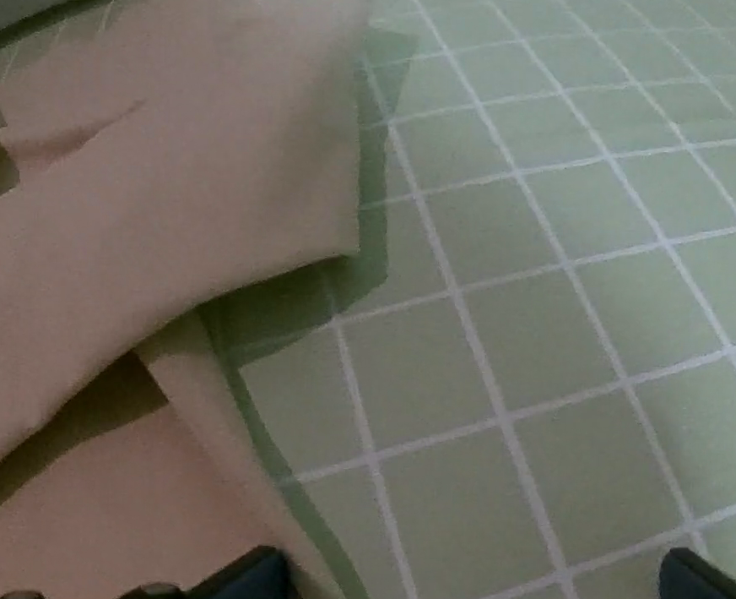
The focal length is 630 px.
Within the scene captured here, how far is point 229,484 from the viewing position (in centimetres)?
16.6

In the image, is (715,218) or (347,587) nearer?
(347,587)

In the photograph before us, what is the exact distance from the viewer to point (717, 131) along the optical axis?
24.2 centimetres

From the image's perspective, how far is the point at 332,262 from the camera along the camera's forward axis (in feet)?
0.707

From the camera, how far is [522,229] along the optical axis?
0.215 metres

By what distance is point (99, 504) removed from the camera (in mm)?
172

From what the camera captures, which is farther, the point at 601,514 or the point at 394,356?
the point at 394,356

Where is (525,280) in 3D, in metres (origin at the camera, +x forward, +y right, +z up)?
(0.201, 0.051, 0.007)

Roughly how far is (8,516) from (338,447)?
0.114m

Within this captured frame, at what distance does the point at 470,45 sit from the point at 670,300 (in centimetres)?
17.1

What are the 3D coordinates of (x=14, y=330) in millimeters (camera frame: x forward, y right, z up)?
(198, -126, -6)

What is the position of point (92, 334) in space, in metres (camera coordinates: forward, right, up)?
(0.186, -0.088, -0.008)

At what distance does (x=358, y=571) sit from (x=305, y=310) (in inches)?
3.38

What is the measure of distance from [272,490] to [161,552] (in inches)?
1.53

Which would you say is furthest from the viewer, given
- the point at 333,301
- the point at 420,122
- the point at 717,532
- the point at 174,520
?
the point at 420,122

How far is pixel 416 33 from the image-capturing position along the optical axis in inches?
12.02

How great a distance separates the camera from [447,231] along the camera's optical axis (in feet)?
0.714

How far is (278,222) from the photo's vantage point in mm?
203

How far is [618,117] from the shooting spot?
0.820 ft

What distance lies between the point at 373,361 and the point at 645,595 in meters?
0.103

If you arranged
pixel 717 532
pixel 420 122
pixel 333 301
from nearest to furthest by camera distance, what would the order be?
pixel 717 532 → pixel 333 301 → pixel 420 122

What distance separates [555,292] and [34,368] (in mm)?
174

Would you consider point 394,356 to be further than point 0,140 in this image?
No
